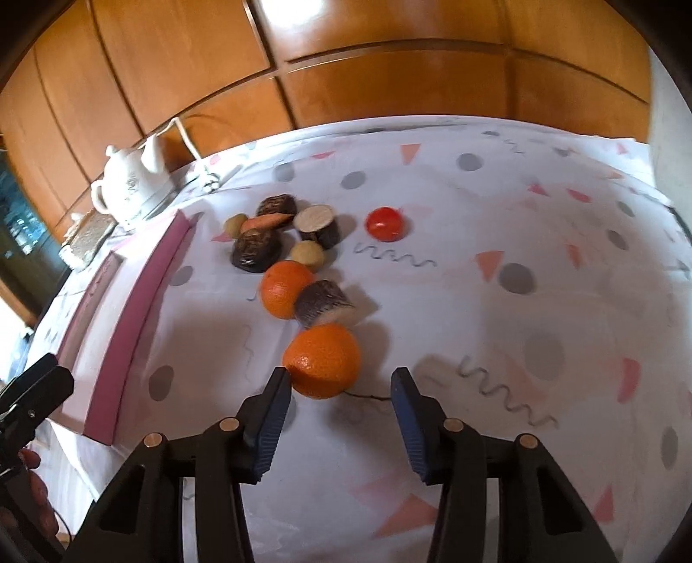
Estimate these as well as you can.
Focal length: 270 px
Prompt: What depth does the camera see the carrot near <264, 222> at?
Response: 23.4 cm

Prompt: How far is the red tomato near <385, 223> from where the picture was taken?
Response: 20.0 cm

Prompt: How far from the carrot near <264, 222> is the red tomato near <385, 223>?
Response: 11.2 cm

Prompt: Camera distance of the spot at <286, 92>?
Response: 35.1 cm

Prompt: Is the spot at <400, 154> farther from the camera than the spot at <232, 380>?
Response: yep

Prompt: Does the camera see the spot at <385, 442> from a shorter distance than the spot at <149, 365>?
Response: yep

Prompt: Is the spot at <214, 401> nearer than 9.9 cm to the camera or not?
Response: nope

